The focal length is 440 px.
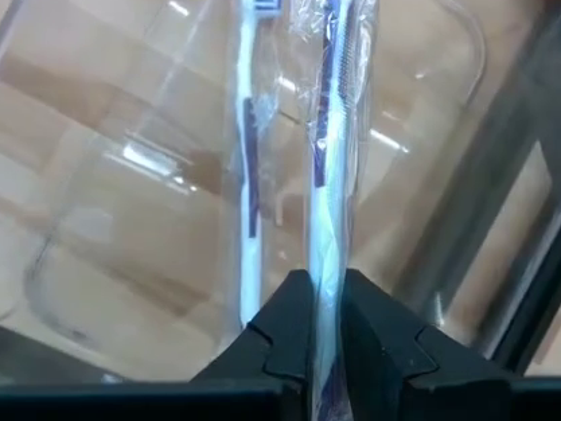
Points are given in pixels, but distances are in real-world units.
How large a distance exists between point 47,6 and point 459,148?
0.20 m

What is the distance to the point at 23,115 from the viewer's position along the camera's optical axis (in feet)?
0.61

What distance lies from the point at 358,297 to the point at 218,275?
0.12 metres

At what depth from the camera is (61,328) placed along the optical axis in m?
0.19

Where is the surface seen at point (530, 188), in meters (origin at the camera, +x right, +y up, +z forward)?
(0.126, 0.011, 0.216)

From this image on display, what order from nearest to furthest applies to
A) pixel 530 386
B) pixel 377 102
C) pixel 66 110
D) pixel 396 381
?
pixel 530 386 < pixel 396 381 < pixel 66 110 < pixel 377 102

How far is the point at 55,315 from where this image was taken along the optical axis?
19.2cm

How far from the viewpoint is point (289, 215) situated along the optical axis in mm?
198

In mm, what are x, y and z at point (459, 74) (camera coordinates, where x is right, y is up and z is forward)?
(87, 66, 211)

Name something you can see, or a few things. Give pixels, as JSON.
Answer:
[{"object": "clear bin", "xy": [133, 155]}]

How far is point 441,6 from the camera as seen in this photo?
20.6cm

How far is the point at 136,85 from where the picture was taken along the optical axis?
189 mm

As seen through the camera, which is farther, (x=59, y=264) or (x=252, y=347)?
(x=59, y=264)

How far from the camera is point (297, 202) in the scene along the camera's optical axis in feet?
0.65

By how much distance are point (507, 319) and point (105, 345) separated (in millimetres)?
189

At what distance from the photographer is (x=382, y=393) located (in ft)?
0.23

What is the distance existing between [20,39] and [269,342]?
0.18 metres
